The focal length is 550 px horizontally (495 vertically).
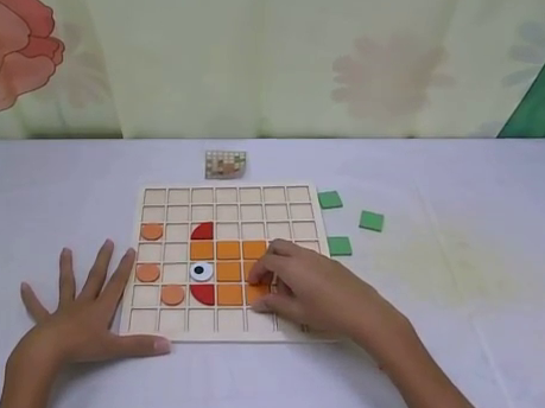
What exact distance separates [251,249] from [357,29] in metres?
0.308

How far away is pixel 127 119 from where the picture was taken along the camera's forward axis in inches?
28.82

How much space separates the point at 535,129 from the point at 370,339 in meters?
0.454

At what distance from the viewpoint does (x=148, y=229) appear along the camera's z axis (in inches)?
25.66

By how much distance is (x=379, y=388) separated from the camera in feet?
1.823

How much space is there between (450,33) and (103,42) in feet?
1.338

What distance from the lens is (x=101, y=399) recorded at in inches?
21.00

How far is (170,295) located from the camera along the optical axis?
59.8 cm

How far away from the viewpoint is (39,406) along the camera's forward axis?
1.534 feet

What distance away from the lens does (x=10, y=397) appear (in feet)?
1.495

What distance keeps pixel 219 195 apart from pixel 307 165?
5.05 inches

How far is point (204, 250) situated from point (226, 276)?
1.70 inches

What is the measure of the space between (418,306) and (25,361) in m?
0.388

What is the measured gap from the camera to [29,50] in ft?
2.165

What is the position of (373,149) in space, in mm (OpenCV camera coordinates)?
(134, -85, 775)

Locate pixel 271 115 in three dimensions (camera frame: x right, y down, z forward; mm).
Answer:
(-2, -135, 756)

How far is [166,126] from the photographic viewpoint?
75.2 centimetres

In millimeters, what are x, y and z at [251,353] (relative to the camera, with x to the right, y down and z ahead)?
(-23, 158, 570)
